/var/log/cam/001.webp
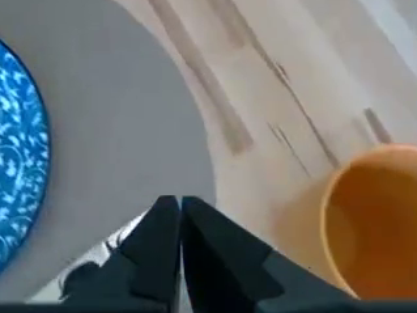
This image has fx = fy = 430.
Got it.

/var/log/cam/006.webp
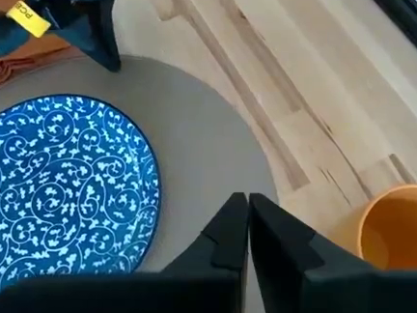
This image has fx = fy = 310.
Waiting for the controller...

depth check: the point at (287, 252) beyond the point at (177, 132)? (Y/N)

N

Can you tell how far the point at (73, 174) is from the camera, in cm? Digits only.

30.1

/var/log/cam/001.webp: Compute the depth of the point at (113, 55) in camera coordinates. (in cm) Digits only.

29.7

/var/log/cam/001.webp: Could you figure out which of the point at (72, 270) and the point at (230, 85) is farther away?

point at (230, 85)

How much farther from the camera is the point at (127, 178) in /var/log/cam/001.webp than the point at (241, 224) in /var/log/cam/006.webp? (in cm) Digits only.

19.9

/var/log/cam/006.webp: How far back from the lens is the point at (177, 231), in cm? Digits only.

28.3

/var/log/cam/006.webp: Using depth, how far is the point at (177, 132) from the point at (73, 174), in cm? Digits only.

10.7

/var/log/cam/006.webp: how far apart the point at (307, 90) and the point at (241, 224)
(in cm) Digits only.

27.3

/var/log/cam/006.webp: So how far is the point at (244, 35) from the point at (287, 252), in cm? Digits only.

32.2

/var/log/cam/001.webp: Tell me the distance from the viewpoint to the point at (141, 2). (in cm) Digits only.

31.2

